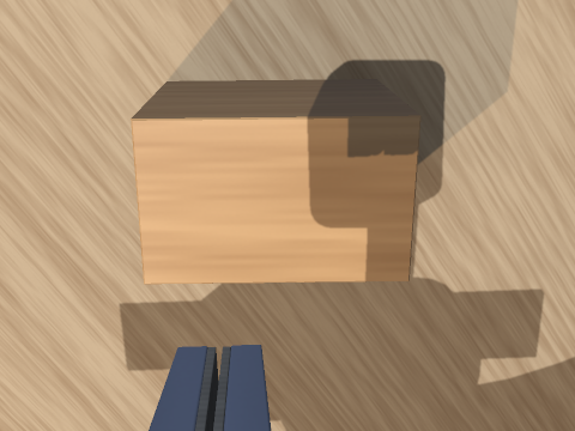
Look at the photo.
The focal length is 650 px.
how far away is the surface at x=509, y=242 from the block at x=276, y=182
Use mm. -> 107mm
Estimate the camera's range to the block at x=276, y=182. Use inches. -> 5.9in
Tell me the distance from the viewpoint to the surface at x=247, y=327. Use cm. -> 22.9cm
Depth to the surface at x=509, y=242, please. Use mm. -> 222mm
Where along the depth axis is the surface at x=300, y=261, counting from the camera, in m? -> 0.156m
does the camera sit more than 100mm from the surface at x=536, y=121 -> yep
